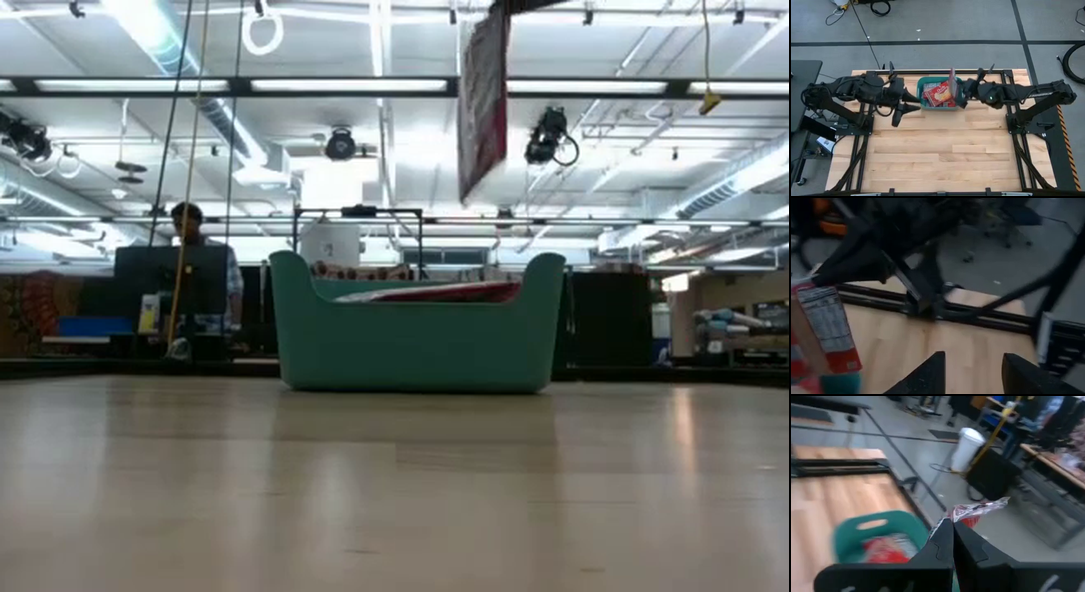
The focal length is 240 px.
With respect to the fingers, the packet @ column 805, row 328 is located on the left.
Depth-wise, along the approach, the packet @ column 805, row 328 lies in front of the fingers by 0.181m.
